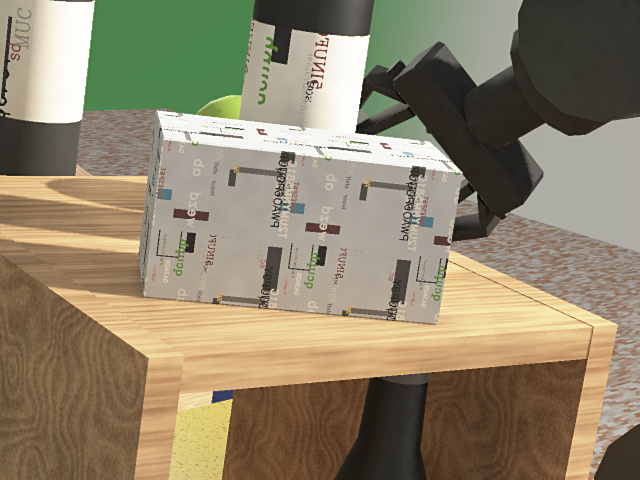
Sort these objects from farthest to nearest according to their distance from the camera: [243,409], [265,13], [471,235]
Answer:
1. [471,235]
2. [243,409]
3. [265,13]

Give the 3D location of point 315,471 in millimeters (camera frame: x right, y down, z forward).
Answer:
(-3, 139, 955)

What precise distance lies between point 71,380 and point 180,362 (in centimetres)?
7.0

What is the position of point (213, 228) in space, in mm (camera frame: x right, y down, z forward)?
(-47, -5, 698)

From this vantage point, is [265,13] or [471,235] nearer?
[265,13]

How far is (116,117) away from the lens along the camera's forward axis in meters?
6.655

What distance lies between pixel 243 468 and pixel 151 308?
35.4 centimetres

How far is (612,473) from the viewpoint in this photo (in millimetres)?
1018

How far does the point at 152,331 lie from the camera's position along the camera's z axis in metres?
0.657

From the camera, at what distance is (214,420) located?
1336 mm

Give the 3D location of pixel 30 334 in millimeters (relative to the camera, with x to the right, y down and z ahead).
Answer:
(-130, 42, 711)

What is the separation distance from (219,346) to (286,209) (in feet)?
0.265

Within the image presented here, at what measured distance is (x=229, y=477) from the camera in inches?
40.78

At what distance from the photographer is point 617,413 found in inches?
149.02

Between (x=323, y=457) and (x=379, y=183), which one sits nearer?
(x=379, y=183)

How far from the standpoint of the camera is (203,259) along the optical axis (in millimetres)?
701

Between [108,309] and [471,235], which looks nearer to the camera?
[108,309]

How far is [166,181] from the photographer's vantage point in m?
0.690

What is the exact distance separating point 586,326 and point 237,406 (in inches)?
12.92

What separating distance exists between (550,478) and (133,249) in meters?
0.235

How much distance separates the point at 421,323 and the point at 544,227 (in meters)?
5.062

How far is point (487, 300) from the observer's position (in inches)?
30.74

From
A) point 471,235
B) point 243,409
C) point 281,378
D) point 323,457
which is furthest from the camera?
point 471,235
